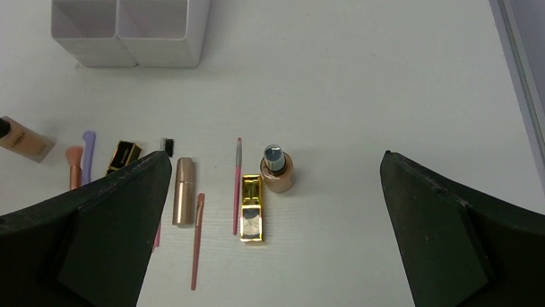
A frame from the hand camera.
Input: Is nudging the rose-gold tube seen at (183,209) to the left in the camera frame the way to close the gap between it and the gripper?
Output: No.
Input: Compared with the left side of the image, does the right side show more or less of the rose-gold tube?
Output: Less.
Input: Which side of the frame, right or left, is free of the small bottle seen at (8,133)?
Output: Right.
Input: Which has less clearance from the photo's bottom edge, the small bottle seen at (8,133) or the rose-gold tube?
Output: The rose-gold tube.
